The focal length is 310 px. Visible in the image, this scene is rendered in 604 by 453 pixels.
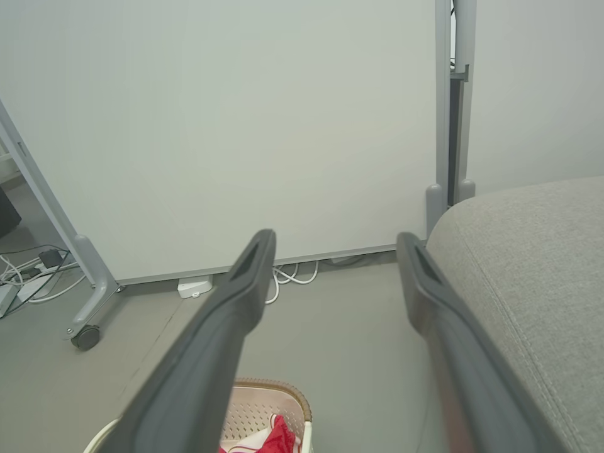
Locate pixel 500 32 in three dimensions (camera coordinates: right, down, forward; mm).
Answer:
(386, -382, 545)

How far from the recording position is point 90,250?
91.6cm

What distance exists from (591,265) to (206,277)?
91.3 cm

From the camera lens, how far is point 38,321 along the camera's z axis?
3.360 ft

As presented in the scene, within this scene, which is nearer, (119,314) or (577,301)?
(577,301)

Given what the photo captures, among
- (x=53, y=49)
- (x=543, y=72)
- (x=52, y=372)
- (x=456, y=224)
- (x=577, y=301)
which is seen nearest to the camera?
(x=577, y=301)

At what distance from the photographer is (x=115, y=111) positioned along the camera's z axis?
0.715 metres

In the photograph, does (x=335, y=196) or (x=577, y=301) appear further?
(x=335, y=196)

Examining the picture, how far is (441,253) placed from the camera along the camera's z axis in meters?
0.405

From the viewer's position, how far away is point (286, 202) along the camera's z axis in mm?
784

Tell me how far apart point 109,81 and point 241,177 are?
334 millimetres

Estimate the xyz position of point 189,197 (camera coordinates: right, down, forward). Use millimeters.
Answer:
(-280, -72, 806)

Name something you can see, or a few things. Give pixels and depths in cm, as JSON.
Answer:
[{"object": "basket", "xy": [265, 403], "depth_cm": 48.4}]

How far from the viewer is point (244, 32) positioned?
608 mm

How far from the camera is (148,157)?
763mm

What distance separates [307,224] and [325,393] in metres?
0.396

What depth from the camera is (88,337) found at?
0.851 metres

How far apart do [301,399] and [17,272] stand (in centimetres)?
137.3
